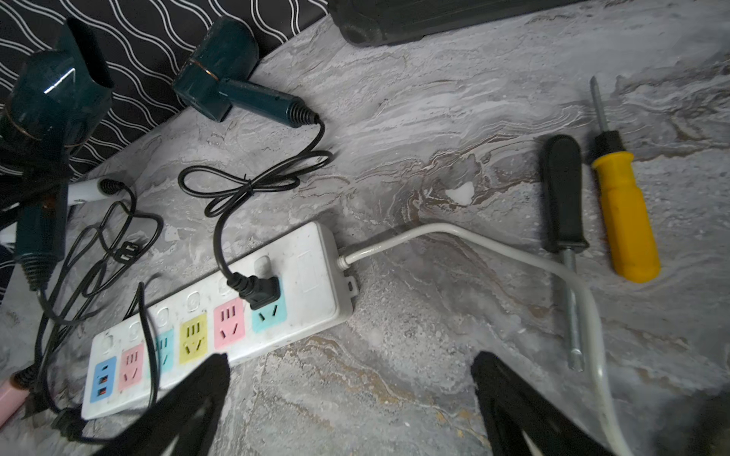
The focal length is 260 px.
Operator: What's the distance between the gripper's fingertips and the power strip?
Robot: Approximately 0.198 meters.
